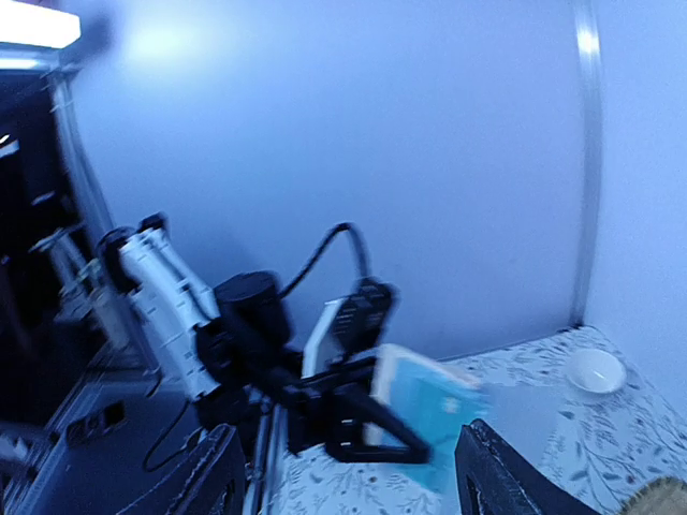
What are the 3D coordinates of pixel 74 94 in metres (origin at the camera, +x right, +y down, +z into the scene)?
(-0.535, -0.318, 0.538)

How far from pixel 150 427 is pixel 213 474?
0.73 meters

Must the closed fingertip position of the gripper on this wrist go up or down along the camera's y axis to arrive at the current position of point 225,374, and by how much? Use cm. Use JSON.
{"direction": "down", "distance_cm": 7.0}

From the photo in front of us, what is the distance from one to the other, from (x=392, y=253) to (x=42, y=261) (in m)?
1.24

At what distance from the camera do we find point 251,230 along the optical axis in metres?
0.67

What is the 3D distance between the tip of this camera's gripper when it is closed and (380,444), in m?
0.17

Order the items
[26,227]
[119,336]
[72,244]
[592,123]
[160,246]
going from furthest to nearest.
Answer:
[72,244]
[119,336]
[26,227]
[592,123]
[160,246]

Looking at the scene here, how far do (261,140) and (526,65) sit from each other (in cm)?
50.9

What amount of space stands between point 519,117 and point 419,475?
2.050 feet

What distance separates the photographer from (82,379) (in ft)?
2.58

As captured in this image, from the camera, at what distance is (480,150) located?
0.63 meters

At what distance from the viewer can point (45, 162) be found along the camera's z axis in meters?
0.64

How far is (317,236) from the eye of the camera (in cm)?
67.6

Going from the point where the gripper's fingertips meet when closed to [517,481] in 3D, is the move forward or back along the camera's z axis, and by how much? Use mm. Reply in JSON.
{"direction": "back", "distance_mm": 34}

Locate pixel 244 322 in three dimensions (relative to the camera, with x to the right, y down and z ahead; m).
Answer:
(-0.086, 0.057, 0.300)

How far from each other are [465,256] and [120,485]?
0.80 m

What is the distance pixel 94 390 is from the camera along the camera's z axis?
2.443 feet

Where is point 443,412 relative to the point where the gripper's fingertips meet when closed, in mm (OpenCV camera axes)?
(60, 45, 115)

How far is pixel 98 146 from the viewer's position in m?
0.58

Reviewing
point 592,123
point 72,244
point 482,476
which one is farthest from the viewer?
point 72,244

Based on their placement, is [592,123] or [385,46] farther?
[592,123]

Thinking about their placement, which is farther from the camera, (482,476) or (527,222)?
(527,222)

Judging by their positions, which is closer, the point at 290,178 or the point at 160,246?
the point at 160,246

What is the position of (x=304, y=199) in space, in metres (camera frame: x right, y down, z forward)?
(-0.073, -0.101, 0.649)

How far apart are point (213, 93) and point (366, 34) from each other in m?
0.28

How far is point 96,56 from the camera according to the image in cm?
51.5

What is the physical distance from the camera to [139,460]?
0.54 m
